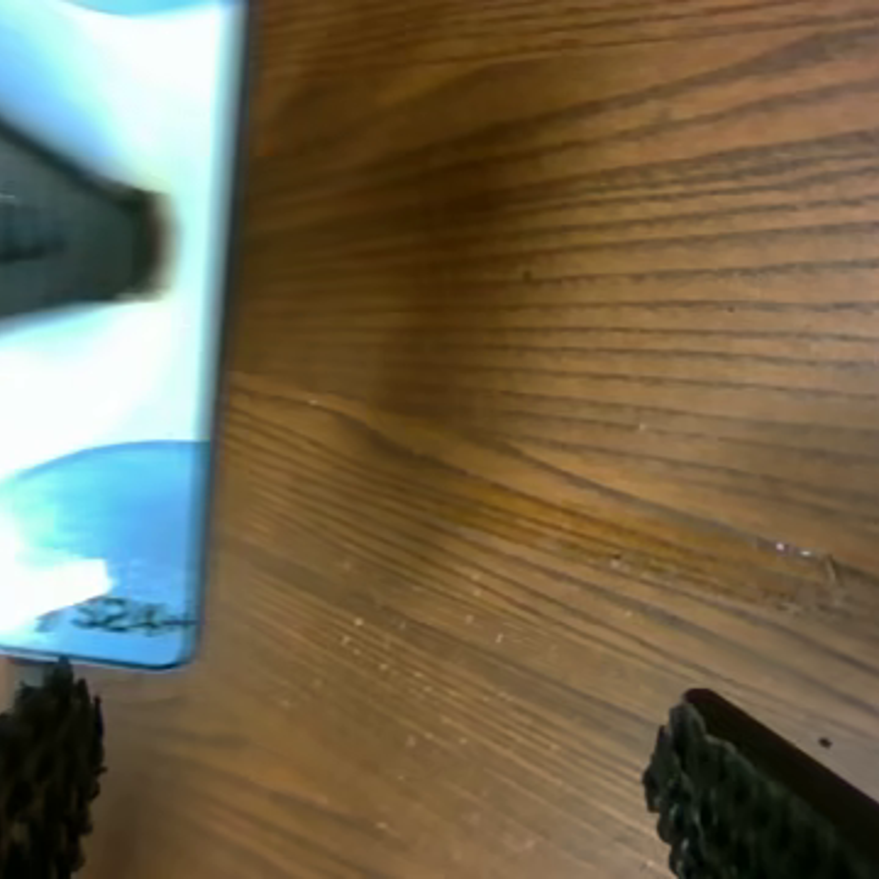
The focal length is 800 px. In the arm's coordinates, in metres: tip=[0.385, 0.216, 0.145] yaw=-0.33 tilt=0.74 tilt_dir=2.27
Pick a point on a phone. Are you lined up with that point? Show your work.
Phone: pixel (32, 416)
Spot straight below the gripper: (745, 532)
Gap right in the image ≈ -0.101 m
Gap up in the image ≈ 0.033 m
Image right, in the arm's axes = (cos(yaw), sin(yaw)) = (cos(-0.33), sin(-0.33)) = (0.946, -0.324)
Image up, in the arm's axes = (-sin(yaw), cos(yaw)) = (0.324, 0.946)
Move = gap right × image right + gap up × image up = -0.101 × (0.946, -0.324) + 0.033 × (0.324, 0.946) = (-0.085, 0.064) m
New position = tip + move = (0.385, 0.216) + (-0.085, 0.064) = (0.300, 0.280) m
Length of the move = √((-0.085)² + 0.064²) = 0.106 m
Lined up (within 0.02 m)? 0.106 ≥ 0.02, so no
